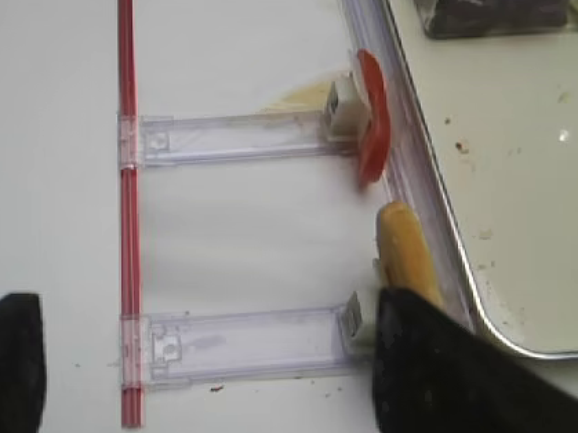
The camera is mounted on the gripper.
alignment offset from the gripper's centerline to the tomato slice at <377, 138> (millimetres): 98 to the right, 46 down
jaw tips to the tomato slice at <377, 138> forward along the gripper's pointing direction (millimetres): 261
